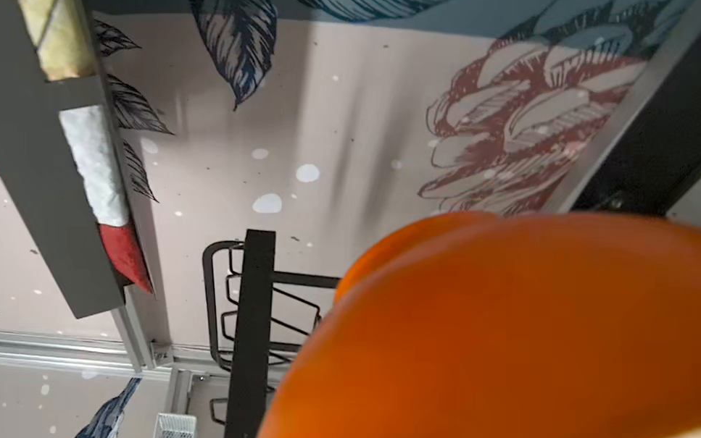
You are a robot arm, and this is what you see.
Give the depth of the point at (559,216) relative to the camera.
=> Roughly 9.0 centimetres
Give the depth of the point at (488,161) relative to the camera.
=> Roughly 47.1 centimetres
Give the depth of the point at (556,153) relative to the camera.
=> Roughly 46.1 centimetres
Give the depth of the point at (7,67) relative to the camera.
=> Roughly 17.2 centimetres
Give the depth of the point at (660,85) relative to the camera.
=> Roughly 24.7 centimetres
Give the depth of the point at (199,373) relative to the camera.
=> Roughly 73.0 centimetres
What distance separates the point at (154,205) from the camera?
=> Roughly 50.4 centimetres
